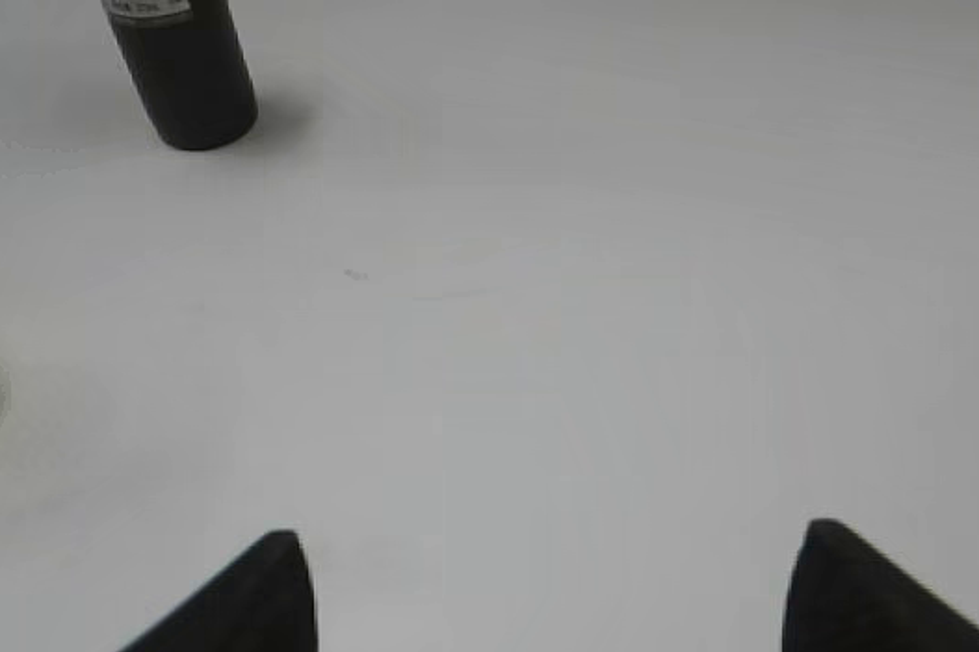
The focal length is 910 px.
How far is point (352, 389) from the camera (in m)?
0.402
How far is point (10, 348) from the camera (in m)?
0.419
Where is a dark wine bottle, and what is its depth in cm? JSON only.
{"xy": [181, 64], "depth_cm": 46.6}
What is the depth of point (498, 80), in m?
0.545
